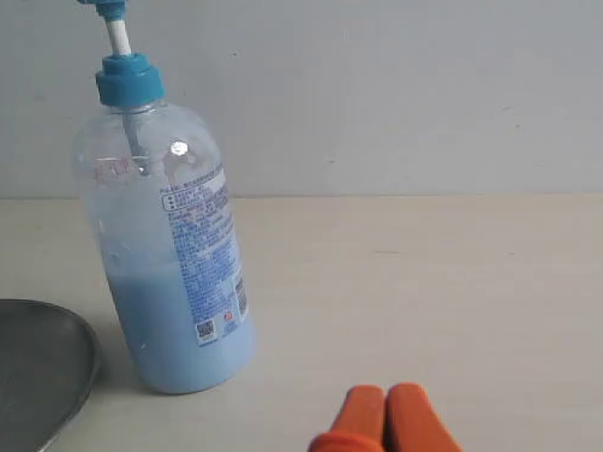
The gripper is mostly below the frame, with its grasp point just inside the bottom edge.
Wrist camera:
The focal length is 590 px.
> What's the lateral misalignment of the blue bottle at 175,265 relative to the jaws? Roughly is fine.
0.13 m to the left
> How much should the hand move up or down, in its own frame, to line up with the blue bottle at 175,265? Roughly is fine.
0.05 m down
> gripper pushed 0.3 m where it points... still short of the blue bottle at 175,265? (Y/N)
N
